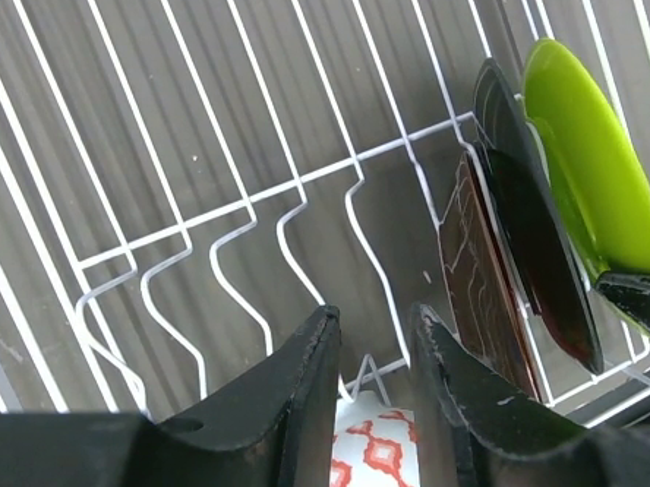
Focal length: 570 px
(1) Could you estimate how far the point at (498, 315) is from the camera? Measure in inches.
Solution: Around 7.0 inches.
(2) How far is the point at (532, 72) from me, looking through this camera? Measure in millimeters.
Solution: Around 233 millimeters.
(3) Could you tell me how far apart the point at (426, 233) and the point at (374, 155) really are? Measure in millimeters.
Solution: Around 54 millimeters.
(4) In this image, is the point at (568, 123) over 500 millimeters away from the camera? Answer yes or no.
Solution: No.
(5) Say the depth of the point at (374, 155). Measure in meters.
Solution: Around 0.317 meters.
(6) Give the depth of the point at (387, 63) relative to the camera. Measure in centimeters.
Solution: Around 31.7 centimeters.
